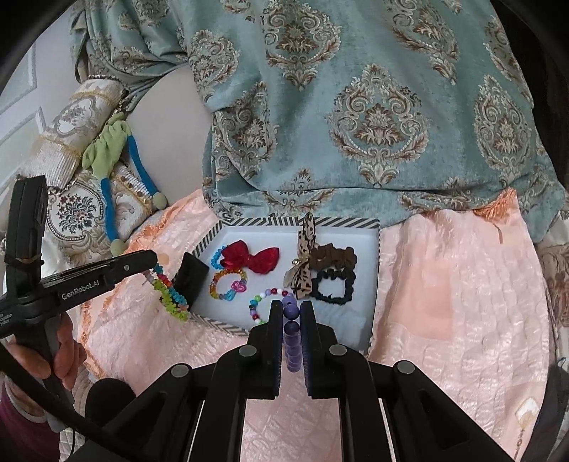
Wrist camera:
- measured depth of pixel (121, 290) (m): 0.437
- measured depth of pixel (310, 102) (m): 0.392
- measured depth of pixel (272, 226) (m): 0.427
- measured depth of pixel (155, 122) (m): 0.591
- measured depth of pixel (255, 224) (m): 0.440
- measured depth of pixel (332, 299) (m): 0.278
